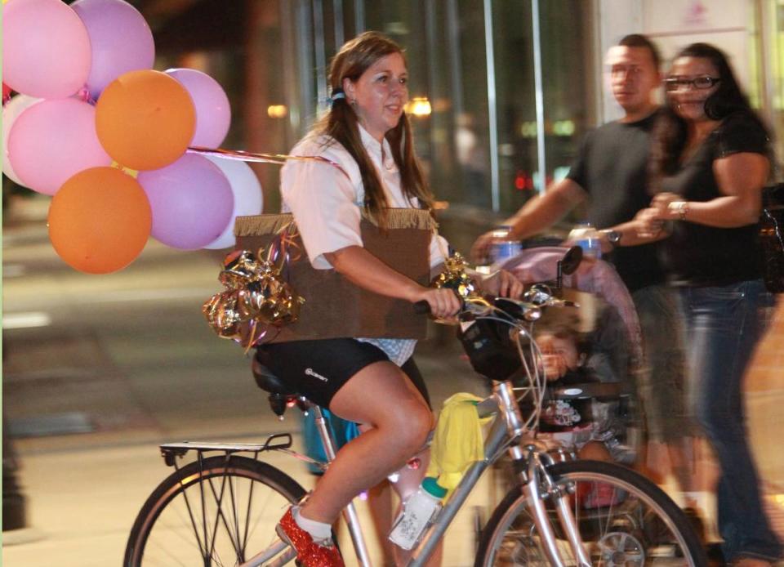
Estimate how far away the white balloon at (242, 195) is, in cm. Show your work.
Opposite edges: (224, 157), (225, 249)
Physical size ≈ 31.1 cm
Size in pixels = √((225 − 224)² + (249 − 157)²) = 92 px
Focal length ≈ 2560 px
Depth = focal length × physical size ÷ size in pixels = 2560 × 31.1 ÷ 92 = 865.4 cm
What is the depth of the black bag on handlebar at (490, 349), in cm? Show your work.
Opposite edges: (480, 318), (500, 381)
Physical size ≈ 17.8 cm
Size in pixels = √((500 − 480)² + (381 − 318)²) = 66 px
Depth = focal length × physical size ÷ size in pixels = 2560 × 17.8 ÷ 66 = 690.4 cm
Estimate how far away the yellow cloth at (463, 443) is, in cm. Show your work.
Opposite edges: (474, 394), (447, 492)
Physical size ≈ 27.6 cm
Size in pixels = √((474 − 447)² + (492 − 394)²) = 102 px
Depth = focal length × physical size ÷ size in pixels = 2560 × 27.6 ÷ 102 = 692.7 cm
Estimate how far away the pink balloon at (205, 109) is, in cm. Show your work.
Opposite edges: (188, 68), (216, 148)
Physical size ≈ 28.9 cm
Size in pixels = √((216 − 188)² + (148 − 68)²) = 85 px
Depth = focal length × physical size ÷ size in pixels = 2560 × 28.9 ÷ 85 = 870.4 cm
